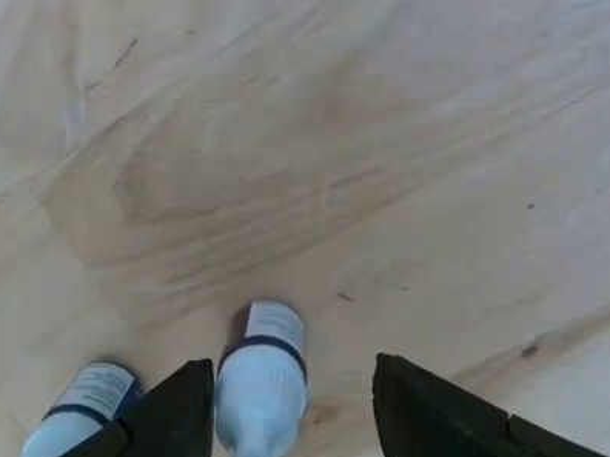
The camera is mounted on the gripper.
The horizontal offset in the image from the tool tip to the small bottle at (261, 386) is 0.7 centimeters left.
